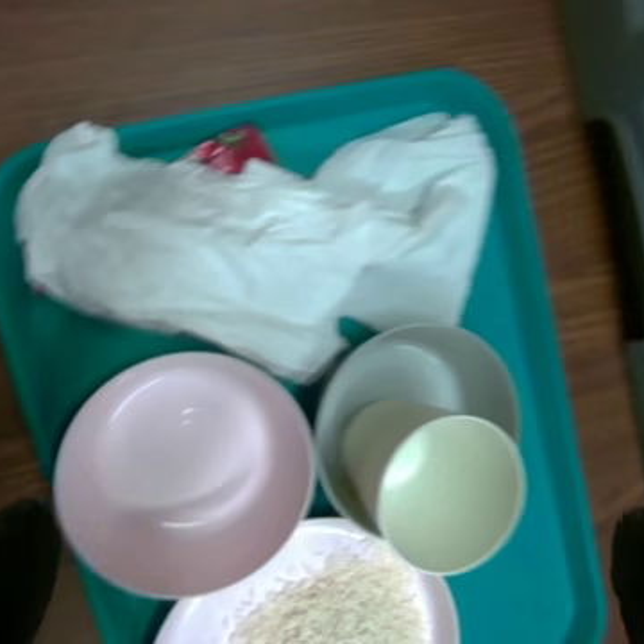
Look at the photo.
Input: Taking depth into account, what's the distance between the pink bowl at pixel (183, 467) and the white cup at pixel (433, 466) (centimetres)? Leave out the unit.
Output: 13.5
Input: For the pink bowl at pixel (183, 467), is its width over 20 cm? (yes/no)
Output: no
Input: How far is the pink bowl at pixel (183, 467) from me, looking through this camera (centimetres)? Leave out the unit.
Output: 31.6
